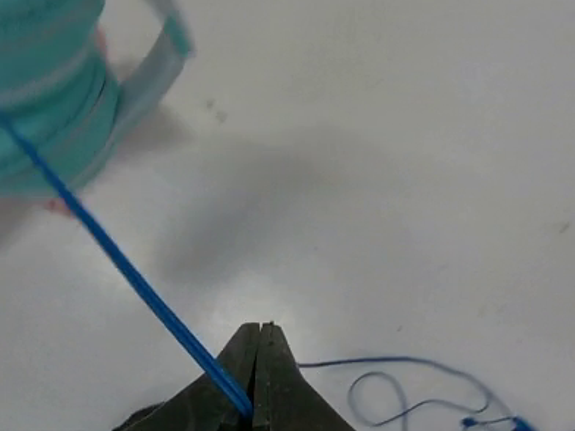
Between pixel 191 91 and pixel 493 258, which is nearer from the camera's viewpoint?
pixel 493 258

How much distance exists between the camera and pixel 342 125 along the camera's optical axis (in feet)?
1.38

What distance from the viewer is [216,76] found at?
45.0 centimetres

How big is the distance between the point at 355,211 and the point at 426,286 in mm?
70

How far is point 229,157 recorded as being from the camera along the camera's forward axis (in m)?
0.43

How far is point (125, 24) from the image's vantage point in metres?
0.48

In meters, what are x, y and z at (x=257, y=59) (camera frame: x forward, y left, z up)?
(0.448, 0.023, 0.118)

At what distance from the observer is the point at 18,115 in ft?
0.80

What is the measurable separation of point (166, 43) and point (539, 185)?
10.02 inches

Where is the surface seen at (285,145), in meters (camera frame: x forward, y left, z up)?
(0.423, 0.002, 0.050)

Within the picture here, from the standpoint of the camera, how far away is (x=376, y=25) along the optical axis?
0.44 metres

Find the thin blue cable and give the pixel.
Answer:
(122, 260)

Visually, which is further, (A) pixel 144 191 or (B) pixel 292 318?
(A) pixel 144 191

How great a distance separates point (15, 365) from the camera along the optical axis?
1.344 feet

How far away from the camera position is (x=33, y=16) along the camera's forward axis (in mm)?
215

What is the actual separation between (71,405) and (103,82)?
0.24 m

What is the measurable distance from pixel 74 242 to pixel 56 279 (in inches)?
1.19
